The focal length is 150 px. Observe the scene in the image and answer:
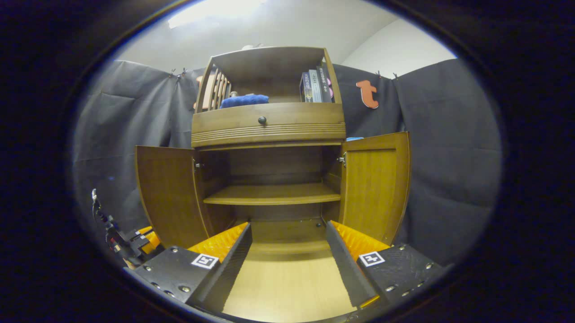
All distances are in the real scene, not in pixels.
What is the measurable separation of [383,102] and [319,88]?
0.708m

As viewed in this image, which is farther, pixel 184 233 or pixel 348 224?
pixel 348 224

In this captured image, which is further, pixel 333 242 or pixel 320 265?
pixel 320 265

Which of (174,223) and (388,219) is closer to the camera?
(388,219)

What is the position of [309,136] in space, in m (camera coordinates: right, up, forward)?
(0.068, 0.103, 0.439)

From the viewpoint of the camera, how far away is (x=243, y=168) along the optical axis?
2.712 feet

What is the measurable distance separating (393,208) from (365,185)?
0.123 m

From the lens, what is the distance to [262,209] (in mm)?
891

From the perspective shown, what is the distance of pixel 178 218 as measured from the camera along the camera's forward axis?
30.9 centimetres

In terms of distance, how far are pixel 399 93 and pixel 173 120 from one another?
5.715 ft

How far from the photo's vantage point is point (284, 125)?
0.436 m

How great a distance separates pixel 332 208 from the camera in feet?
2.060

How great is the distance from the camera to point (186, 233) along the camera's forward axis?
0.326m

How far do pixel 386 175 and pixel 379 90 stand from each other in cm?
108.4

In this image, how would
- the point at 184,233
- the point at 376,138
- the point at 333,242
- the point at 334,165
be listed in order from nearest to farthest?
1. the point at 333,242
2. the point at 376,138
3. the point at 184,233
4. the point at 334,165

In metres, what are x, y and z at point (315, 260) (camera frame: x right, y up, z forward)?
(0.123, -0.495, 0.512)

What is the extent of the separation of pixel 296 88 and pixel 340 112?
1.739 feet

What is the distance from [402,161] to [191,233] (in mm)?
615

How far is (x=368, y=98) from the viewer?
0.853m

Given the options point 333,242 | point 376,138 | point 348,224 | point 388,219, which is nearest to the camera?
point 333,242

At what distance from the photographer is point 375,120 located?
0.860 m

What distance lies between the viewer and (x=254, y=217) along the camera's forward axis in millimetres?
895

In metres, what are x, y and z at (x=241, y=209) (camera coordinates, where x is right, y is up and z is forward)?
(-0.313, -0.337, 0.892)
